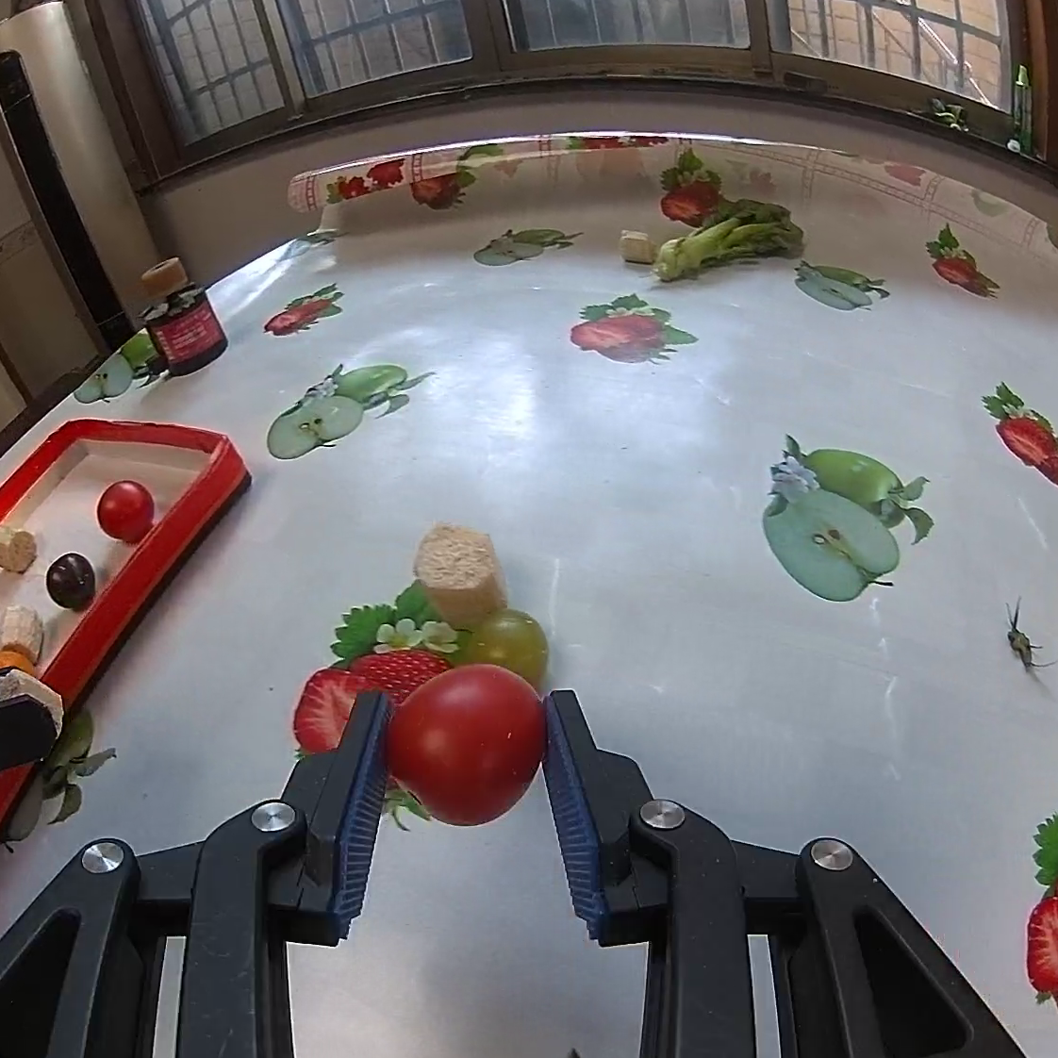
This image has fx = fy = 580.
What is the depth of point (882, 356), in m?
0.27
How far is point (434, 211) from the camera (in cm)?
53.3
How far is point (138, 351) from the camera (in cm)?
43.5
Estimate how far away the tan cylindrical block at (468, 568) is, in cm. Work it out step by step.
Physical size ≈ 2.5 cm
Endpoints: (425, 592), (496, 554)
Size in pixels = √((496 − 425)² + (592 − 554)²) = 81 px
Distance from the camera = focal length × physical size / size in pixels = 580 × 2.5 / 81 = 17.9 cm
